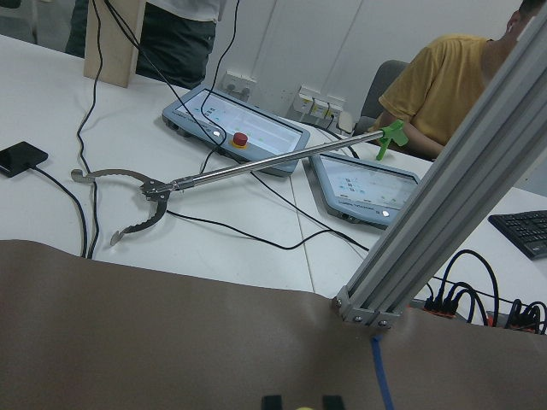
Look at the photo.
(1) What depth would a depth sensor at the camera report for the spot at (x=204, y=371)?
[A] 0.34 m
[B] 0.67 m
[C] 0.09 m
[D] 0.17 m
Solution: A
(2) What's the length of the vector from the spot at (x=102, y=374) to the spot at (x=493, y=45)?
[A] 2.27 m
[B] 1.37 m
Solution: B
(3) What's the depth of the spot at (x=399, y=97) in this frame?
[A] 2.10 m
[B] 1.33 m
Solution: B
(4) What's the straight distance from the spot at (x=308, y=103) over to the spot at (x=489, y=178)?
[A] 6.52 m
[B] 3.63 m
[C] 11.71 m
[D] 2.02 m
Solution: D
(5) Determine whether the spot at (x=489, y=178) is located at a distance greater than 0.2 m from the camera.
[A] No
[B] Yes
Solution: B
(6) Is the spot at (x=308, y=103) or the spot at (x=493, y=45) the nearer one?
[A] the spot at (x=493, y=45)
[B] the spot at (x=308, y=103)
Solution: A
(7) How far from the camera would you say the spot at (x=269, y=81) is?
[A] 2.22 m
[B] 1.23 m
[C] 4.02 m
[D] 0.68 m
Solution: A
